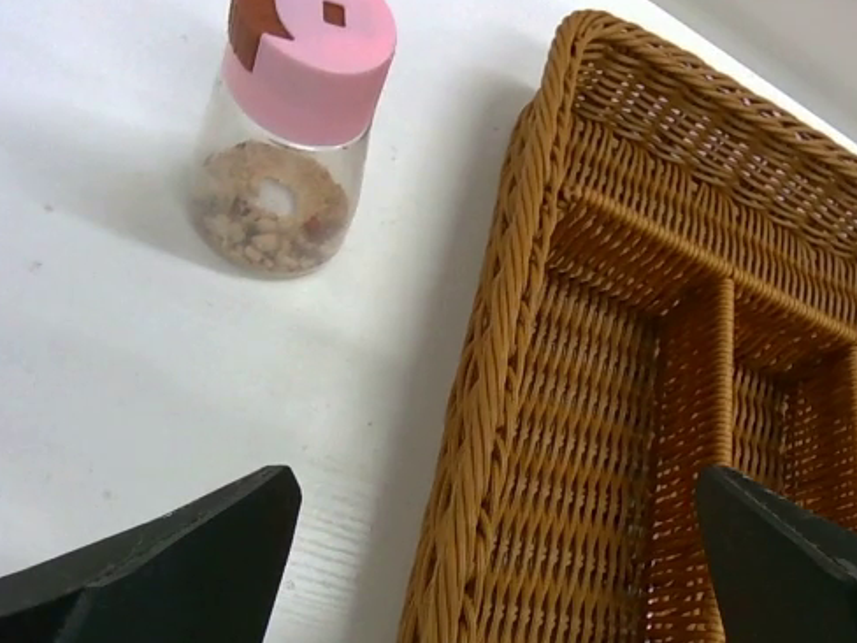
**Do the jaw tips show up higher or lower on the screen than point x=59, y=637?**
higher

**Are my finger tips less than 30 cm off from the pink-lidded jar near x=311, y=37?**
yes

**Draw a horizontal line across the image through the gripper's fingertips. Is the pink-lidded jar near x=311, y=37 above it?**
yes

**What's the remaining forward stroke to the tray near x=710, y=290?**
0.159 m

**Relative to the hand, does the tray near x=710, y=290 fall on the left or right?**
right

